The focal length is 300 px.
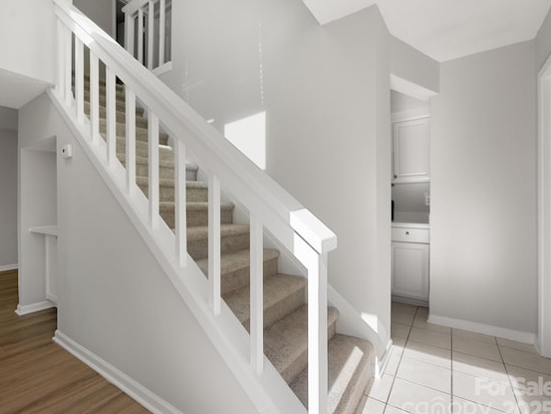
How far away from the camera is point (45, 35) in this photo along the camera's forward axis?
6.82ft

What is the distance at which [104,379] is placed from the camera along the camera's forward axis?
170cm

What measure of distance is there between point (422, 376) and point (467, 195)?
151 centimetres

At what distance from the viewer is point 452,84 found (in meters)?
2.64

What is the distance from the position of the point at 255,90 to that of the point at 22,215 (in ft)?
7.68

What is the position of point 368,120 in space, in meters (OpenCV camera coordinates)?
(0.58, -0.55, 1.91)

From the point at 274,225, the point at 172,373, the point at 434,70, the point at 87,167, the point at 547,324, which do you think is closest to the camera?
the point at 274,225

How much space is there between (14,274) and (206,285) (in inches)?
177

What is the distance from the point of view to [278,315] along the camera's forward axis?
1832 mm

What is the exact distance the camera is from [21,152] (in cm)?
254

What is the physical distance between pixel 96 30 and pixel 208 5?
4.64 feet

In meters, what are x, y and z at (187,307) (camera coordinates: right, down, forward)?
(-0.38, 0.43, 1.30)

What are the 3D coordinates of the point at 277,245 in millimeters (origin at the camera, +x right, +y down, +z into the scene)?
(9, 282, 2217)

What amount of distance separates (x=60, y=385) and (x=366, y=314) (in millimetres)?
1839

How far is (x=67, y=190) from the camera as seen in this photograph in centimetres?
195

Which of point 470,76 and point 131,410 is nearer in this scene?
point 131,410

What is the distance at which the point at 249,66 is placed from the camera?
252cm

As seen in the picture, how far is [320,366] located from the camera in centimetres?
103

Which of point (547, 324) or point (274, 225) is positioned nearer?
point (274, 225)

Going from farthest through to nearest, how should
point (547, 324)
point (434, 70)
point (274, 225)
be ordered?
point (434, 70), point (547, 324), point (274, 225)

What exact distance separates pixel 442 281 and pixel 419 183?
3.84 ft

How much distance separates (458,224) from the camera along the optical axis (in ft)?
8.79
